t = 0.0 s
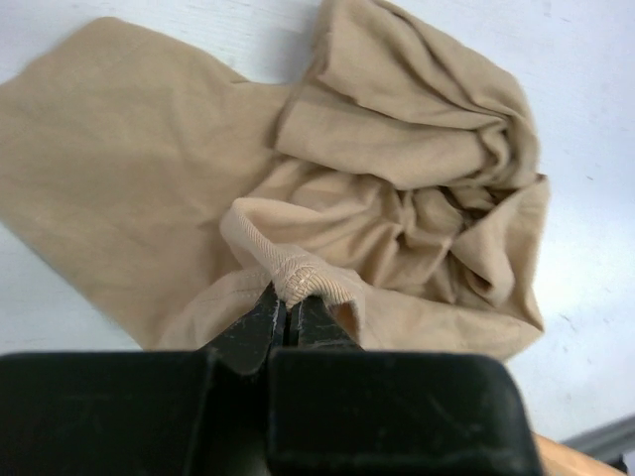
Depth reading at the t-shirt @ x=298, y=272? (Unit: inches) 4.7 inches
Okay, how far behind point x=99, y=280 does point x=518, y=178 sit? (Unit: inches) 1.4 inches
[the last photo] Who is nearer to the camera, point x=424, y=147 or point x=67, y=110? point x=67, y=110
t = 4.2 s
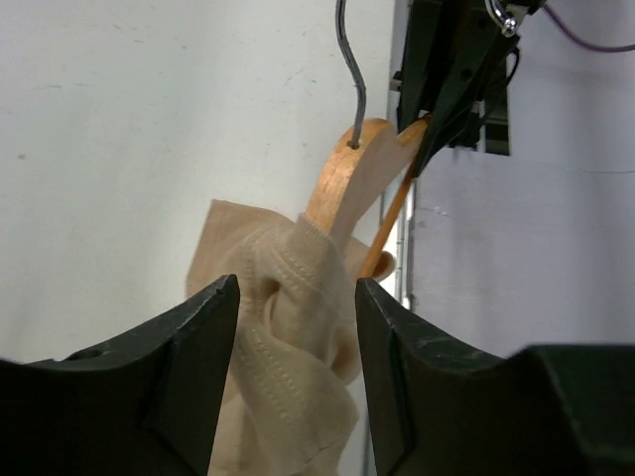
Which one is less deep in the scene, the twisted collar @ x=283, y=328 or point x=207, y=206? the twisted collar @ x=283, y=328
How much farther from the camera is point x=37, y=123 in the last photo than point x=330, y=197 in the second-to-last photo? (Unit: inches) 10.3 inches
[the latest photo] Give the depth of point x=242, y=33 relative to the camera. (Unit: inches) 22.4 inches
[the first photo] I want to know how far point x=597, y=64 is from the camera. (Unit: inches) 17.3 inches
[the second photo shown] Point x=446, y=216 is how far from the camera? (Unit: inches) 19.6 inches
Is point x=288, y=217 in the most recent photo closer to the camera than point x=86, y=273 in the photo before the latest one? no
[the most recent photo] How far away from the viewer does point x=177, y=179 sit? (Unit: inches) 20.0 inches
